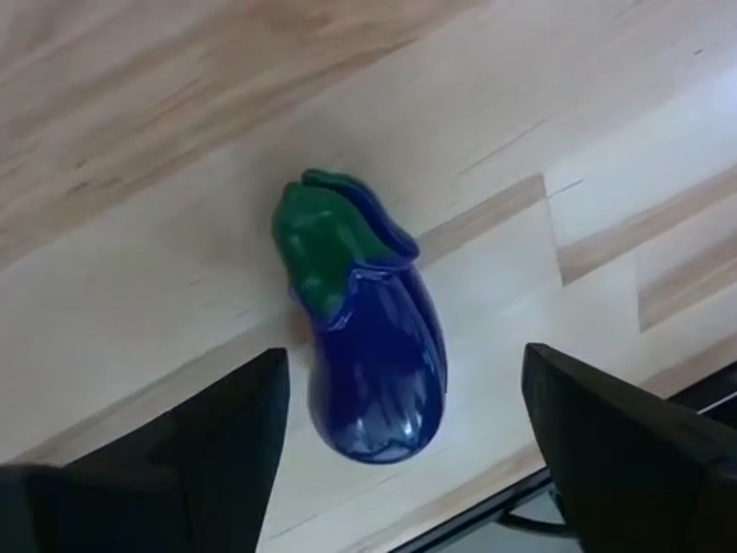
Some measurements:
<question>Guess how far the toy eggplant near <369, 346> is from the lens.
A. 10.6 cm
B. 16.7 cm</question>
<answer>A.</answer>
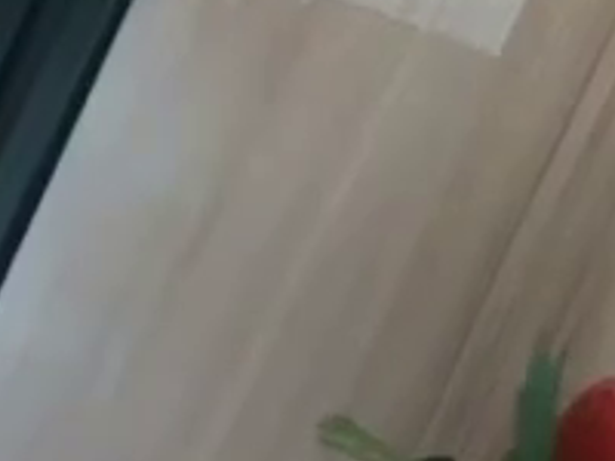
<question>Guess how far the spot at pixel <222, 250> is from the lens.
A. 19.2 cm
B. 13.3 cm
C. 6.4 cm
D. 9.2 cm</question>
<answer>B.</answer>
